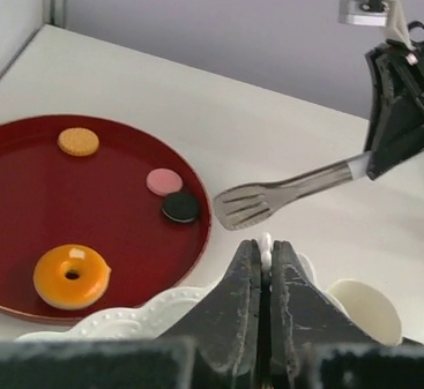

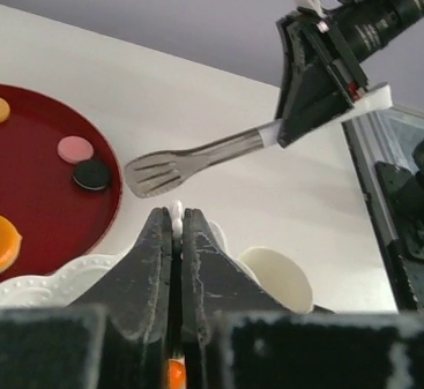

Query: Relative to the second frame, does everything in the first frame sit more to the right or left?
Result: right
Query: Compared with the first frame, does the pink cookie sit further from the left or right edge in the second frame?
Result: right
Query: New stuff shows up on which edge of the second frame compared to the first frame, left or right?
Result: right
